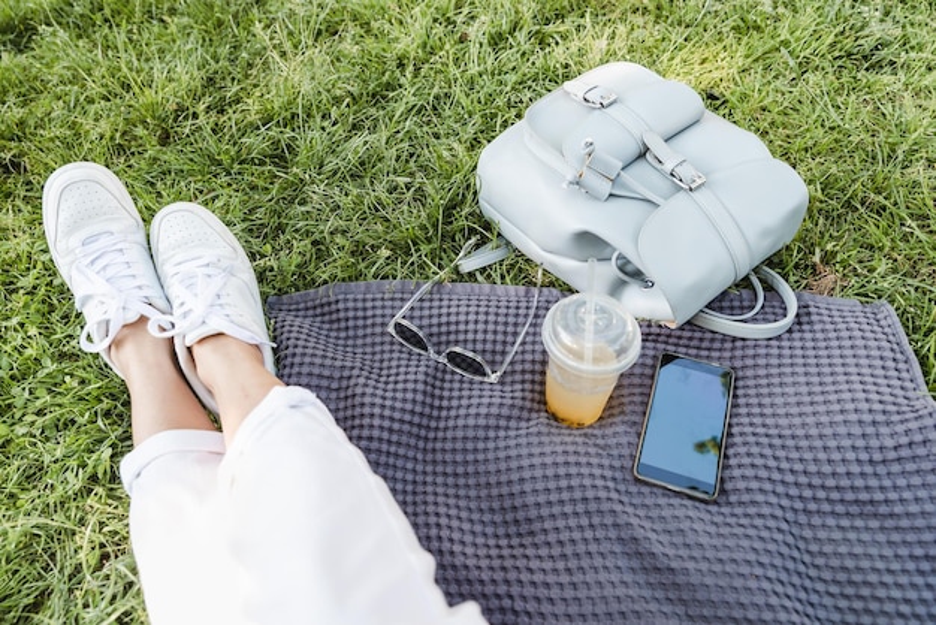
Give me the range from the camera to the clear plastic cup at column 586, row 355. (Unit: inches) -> The depth is 37.3in.
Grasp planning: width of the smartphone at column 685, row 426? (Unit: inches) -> It measures about 3.3in.
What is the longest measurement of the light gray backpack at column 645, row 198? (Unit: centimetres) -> My estimate is 33.9cm.
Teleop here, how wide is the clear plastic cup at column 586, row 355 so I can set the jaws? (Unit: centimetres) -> About 8.4cm, judging by the image.
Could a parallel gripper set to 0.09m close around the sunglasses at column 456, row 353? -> Nope.
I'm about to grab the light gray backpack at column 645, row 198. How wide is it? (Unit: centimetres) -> My estimate is 22.0cm.
